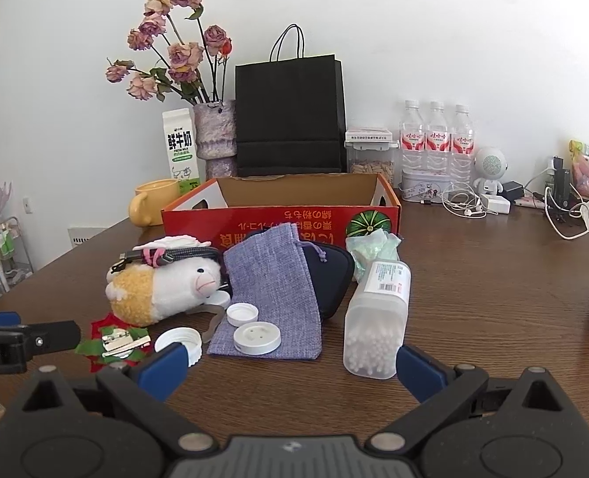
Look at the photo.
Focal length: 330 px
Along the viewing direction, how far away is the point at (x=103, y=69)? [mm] 931mm
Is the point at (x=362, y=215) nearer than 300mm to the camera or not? No
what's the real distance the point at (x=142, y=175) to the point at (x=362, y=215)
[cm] 89.7cm
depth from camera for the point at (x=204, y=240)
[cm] 45.3cm
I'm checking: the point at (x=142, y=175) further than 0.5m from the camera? Yes
